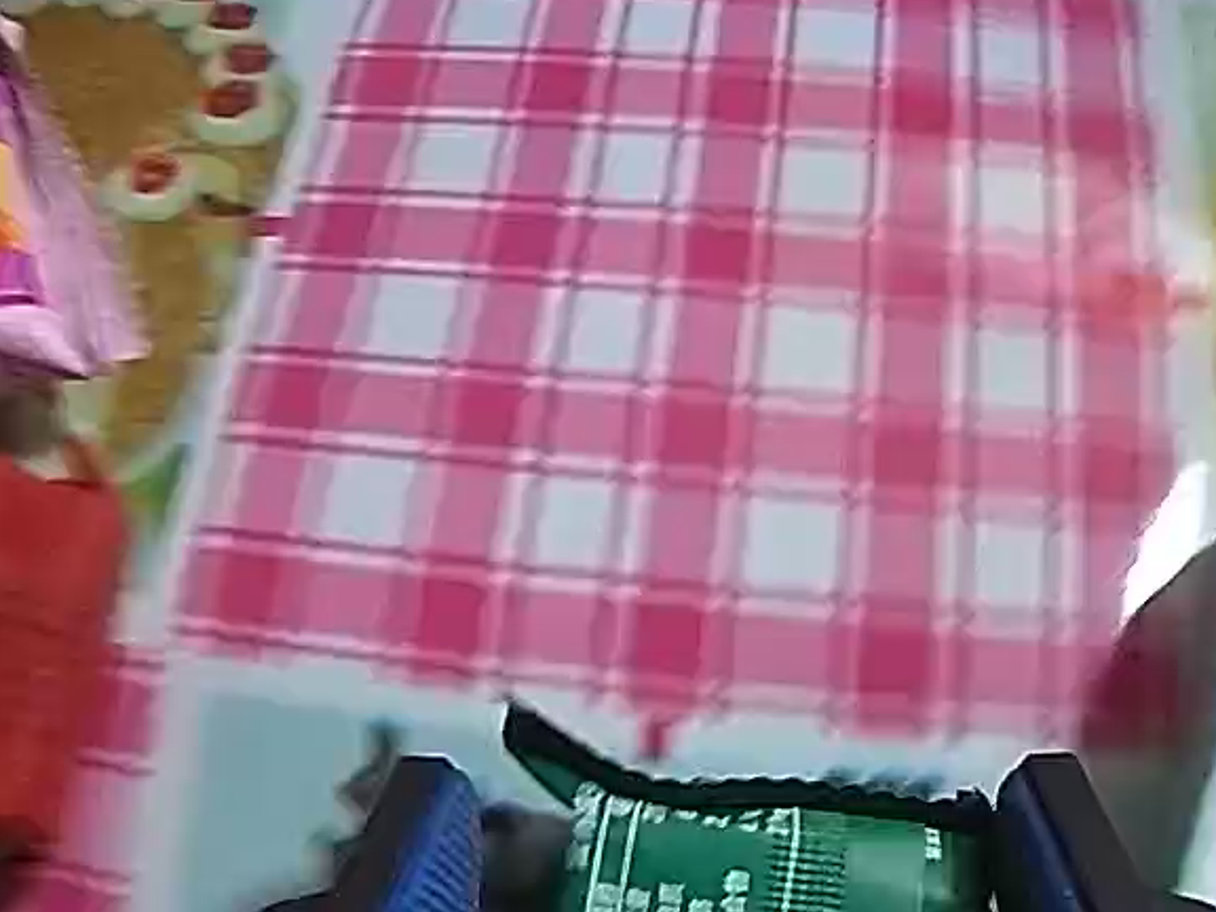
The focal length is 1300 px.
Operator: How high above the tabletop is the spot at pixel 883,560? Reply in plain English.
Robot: Its height is 0.0 cm.
